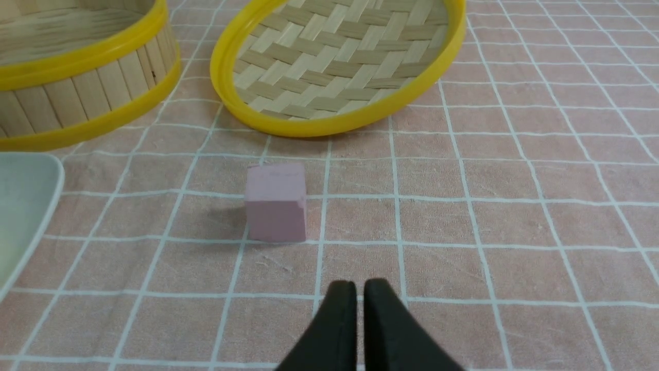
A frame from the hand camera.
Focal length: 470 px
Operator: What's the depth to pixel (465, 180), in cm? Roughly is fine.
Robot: 33 centimeters.
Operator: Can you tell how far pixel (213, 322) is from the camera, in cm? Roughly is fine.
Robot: 25 centimeters.
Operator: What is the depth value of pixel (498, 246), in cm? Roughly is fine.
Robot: 28 centimeters.
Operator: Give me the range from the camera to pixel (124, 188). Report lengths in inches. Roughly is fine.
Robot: 13 inches.
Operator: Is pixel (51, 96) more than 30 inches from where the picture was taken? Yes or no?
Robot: No.
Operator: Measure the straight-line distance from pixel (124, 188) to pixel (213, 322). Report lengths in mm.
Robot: 135 millimeters.
